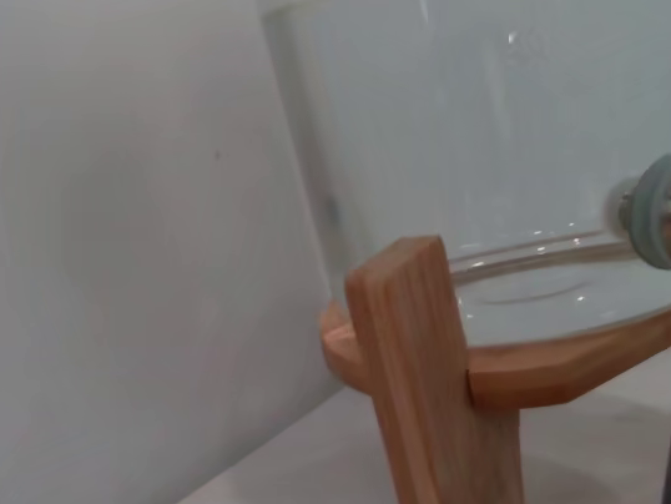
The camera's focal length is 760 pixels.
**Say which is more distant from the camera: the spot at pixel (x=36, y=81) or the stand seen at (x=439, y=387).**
The spot at pixel (x=36, y=81) is farther.

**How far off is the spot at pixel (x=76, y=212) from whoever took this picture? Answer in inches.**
Estimated at 14.1 inches.

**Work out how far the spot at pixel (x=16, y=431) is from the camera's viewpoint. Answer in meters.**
0.345 meters or so.

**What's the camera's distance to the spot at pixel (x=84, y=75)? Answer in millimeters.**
357 millimeters, roughly.

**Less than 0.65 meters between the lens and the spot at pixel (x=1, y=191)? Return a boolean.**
true

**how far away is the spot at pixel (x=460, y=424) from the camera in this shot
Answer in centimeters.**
21.6 centimeters from the camera.

